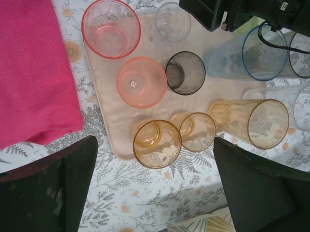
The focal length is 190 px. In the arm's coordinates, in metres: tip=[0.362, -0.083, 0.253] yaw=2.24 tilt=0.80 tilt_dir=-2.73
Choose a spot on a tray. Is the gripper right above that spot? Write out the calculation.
Tray: at (121, 123)
Going straight down, the gripper lands at: (125, 113)
Offset right in the picture ≈ -0.009 m
Offset up in the picture ≈ -0.020 m
Picture right, in the arm's axes = (cos(yaw), sin(yaw)) = (cos(2.24), sin(2.24)) = (-0.620, 0.784)
Picture up, in the arm's axes = (-sin(yaw), cos(yaw)) = (-0.784, -0.620)
Move = offset right × picture right + offset up × picture up = -0.009 × (-0.620, 0.784) + (-0.020) × (-0.784, -0.620) = (0.021, 0.005) m
Goal = tip + move = (0.362, -0.083) + (0.021, 0.005) = (0.383, -0.078) m
Distance to move = √(0.021² + 0.005²) = 0.022 m
Lined up (within 0.02 m)? 0.022 ≥ 0.02, so no
